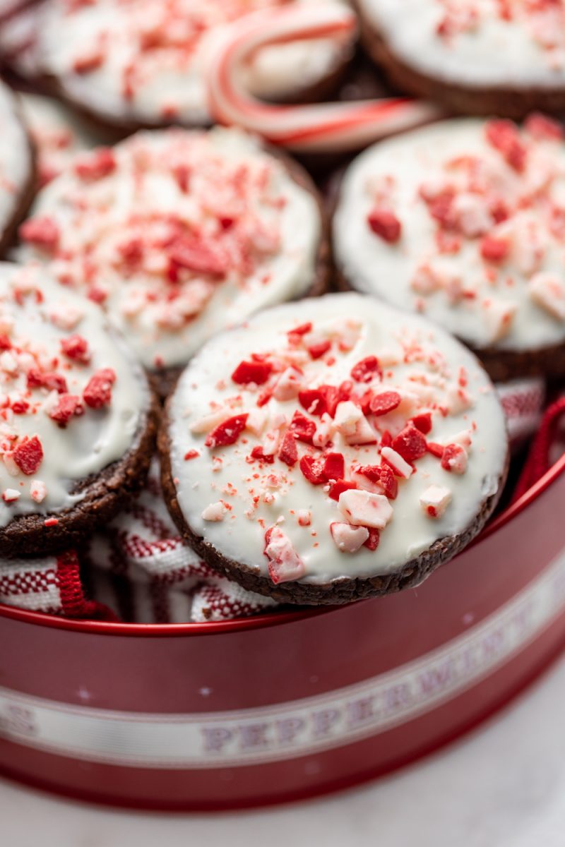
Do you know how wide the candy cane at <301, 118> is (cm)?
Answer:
3.4 cm.
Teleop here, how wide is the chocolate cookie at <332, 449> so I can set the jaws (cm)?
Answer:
6.4 cm.
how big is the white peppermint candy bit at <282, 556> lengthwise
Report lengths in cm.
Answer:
1.0 cm.
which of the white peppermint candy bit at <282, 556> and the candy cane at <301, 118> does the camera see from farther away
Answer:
The candy cane.
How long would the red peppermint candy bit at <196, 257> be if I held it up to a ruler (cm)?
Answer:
1.3 cm.
